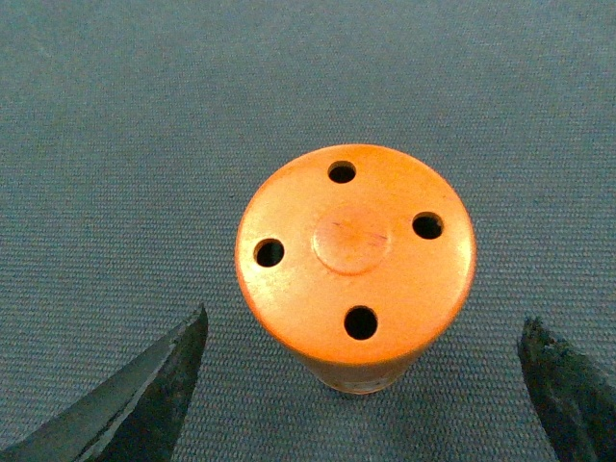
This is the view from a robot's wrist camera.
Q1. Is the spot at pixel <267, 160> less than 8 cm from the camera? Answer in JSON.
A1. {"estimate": false}

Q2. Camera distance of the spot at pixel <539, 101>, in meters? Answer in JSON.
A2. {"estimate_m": 0.189}

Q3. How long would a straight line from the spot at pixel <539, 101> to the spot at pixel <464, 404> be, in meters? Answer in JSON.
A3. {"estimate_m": 0.150}

